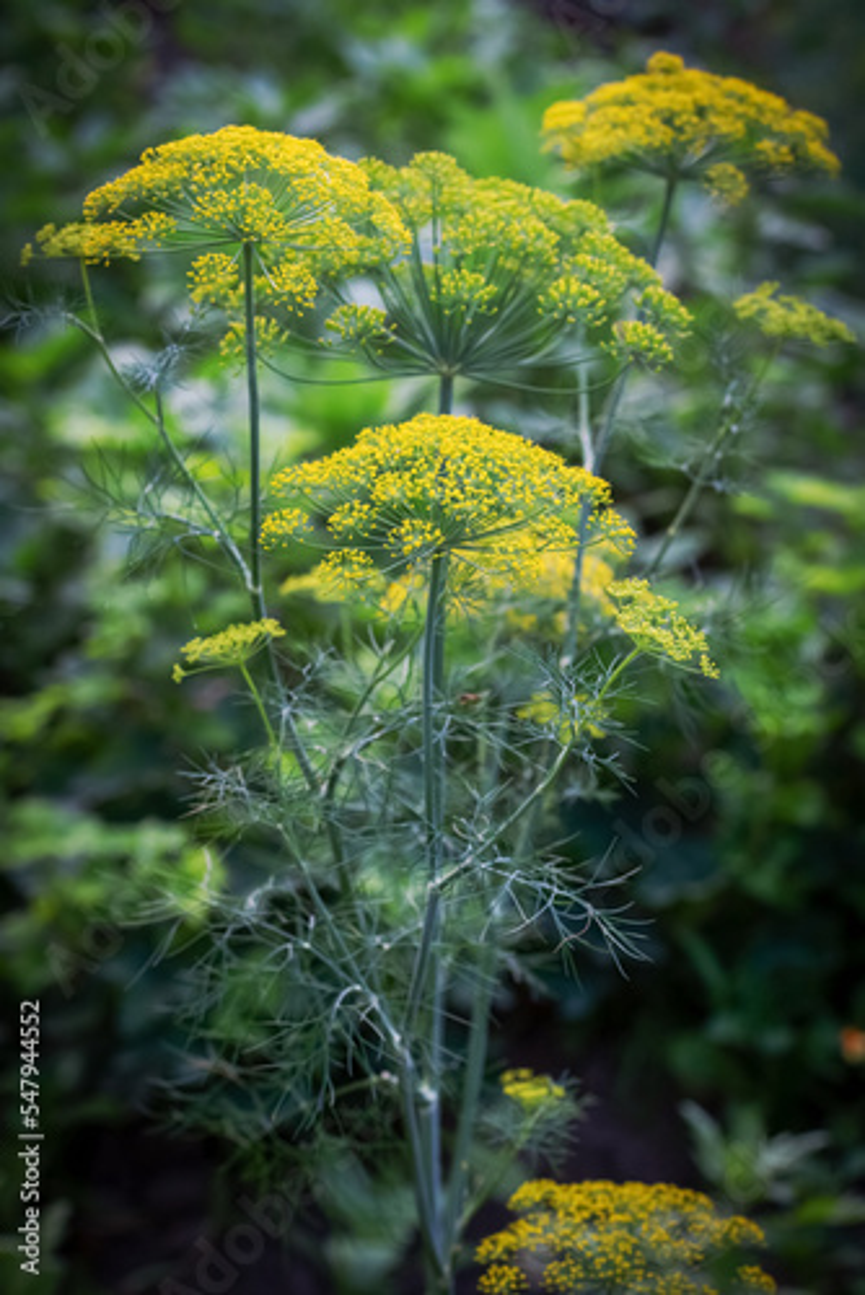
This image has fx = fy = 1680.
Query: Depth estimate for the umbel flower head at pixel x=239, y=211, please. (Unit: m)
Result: It's roughly 0.679 m from the lens.
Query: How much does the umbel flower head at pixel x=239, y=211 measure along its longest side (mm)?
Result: Roughly 145 mm.
